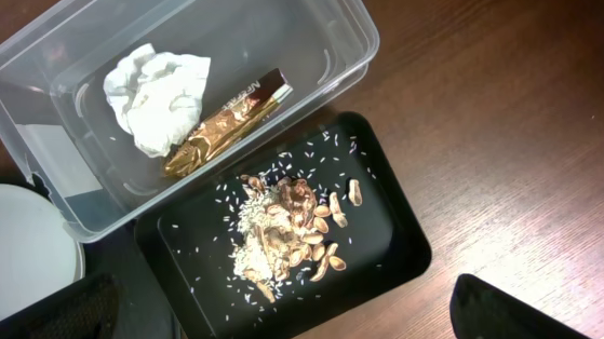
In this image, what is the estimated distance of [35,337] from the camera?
0.207ft

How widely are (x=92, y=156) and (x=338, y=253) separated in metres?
0.297

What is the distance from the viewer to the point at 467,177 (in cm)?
40.3

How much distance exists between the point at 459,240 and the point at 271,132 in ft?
0.801

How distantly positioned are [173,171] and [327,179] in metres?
0.168

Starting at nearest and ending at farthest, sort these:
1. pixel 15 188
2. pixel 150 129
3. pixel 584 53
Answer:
pixel 150 129 → pixel 15 188 → pixel 584 53

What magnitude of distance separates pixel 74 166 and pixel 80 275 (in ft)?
0.434

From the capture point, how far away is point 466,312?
0.299 feet

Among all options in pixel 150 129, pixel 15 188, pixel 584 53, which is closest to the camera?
pixel 150 129

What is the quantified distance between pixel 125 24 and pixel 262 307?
34.7 cm

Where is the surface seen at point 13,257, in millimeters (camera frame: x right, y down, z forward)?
(-337, 103, 390)

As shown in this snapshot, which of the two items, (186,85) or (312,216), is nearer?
(186,85)

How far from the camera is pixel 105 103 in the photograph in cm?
38.4

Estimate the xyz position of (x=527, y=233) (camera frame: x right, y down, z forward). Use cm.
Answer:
(25.3, 7.2, 40.8)

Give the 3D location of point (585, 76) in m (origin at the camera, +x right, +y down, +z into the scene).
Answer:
(0.313, -0.104, 0.401)

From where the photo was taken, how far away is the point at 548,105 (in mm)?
402

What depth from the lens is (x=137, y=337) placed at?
15.74 inches

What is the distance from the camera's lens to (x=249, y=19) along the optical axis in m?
0.385

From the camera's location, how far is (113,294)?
9.4 cm

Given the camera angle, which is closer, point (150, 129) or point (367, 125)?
point (150, 129)

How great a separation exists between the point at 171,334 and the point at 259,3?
0.390m

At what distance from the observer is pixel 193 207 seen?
39.3 cm

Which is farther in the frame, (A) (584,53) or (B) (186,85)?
(A) (584,53)
